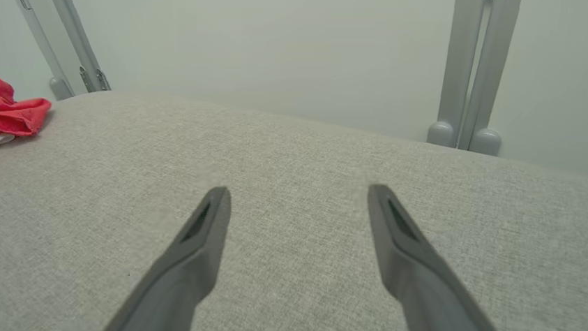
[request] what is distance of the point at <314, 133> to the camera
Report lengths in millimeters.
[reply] 322
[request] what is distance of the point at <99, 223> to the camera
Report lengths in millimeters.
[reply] 233
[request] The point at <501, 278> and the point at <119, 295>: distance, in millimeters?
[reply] 198
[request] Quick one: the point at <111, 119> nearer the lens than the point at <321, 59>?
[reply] Yes
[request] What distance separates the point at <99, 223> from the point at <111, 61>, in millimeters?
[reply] 886
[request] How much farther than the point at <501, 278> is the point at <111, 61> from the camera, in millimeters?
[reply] 788
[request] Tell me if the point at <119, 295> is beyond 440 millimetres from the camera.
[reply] No
